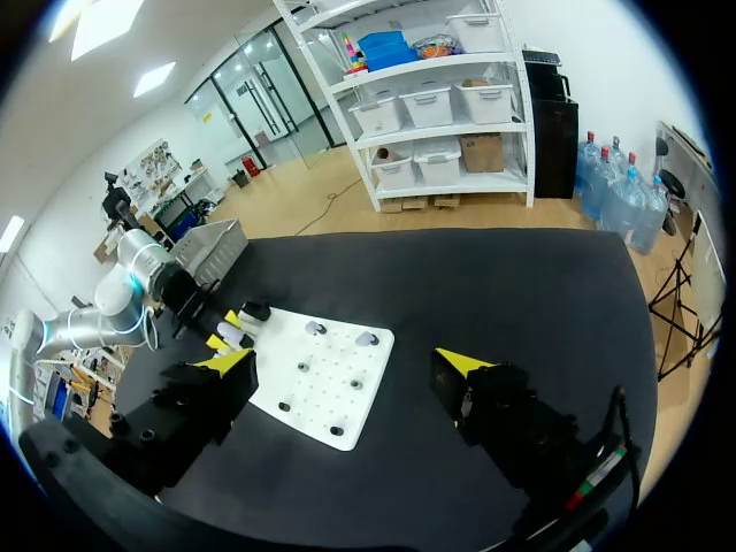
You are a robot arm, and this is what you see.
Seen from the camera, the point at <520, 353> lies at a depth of 214 mm.
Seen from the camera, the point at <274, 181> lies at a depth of 3442 mm.
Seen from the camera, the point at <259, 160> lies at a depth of 4112 mm.
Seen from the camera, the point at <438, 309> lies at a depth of 298 mm.
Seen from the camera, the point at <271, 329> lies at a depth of 375 mm.
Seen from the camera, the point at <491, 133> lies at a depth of 1185 mm.
